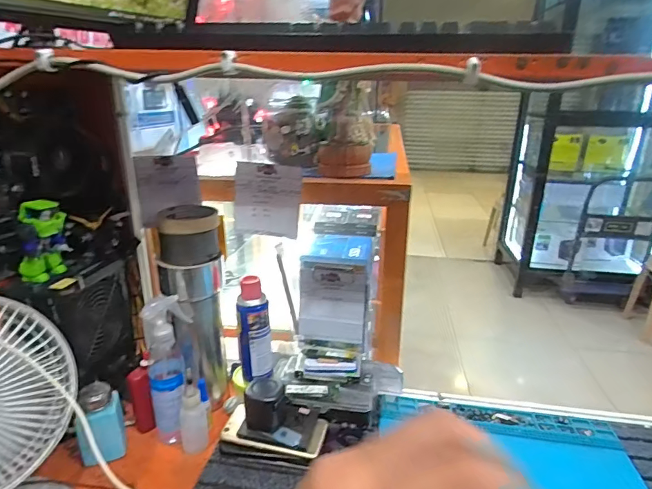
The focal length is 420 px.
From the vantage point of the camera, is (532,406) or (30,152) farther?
(532,406)

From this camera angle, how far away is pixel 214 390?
2.248 feet

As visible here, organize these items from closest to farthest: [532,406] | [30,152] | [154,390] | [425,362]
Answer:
[30,152] → [154,390] → [532,406] → [425,362]

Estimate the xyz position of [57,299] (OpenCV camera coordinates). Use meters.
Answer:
(-0.340, 0.070, 0.536)

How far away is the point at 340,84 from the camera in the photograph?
2.017ft

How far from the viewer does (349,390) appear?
637 mm

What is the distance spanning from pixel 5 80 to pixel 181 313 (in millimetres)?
332

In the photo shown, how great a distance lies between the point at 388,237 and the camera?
2.182 feet

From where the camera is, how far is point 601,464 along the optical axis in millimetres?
588

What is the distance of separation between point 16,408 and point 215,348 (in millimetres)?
276

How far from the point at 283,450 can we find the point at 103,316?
326mm

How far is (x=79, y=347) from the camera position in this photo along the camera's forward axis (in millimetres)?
574

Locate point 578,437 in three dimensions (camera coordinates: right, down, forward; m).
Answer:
(0.375, 0.287, 0.629)

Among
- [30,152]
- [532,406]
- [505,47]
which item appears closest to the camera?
[505,47]

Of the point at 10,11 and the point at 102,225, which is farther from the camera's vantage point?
the point at 102,225

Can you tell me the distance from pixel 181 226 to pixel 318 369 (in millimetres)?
292

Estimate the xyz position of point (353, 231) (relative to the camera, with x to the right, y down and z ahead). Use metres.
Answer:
(0.079, -0.036, 1.201)

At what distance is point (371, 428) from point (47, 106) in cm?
65.2

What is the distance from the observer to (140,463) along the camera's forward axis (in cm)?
59.3

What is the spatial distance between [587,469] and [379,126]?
7.122ft

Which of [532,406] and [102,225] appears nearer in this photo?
[102,225]

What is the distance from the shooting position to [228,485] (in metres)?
0.549

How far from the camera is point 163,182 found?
64.6 cm
